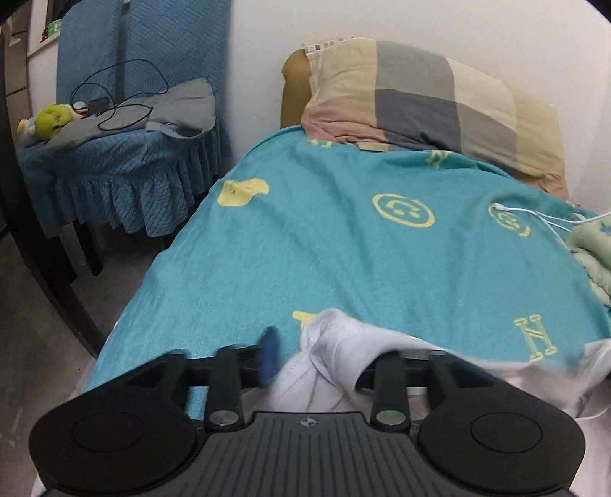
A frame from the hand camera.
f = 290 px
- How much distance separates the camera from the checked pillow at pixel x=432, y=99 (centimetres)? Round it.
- Approximately 42 cm
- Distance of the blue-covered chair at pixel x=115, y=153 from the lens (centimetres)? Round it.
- Approximately 41 cm
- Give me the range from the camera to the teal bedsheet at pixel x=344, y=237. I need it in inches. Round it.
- Approximately 8 in
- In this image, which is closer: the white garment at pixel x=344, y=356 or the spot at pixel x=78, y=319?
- The white garment at pixel x=344, y=356
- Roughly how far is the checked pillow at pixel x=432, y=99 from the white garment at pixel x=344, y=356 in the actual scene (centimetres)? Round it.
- Approximately 50 cm
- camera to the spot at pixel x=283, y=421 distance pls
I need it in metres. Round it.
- Approximately 0.06 m
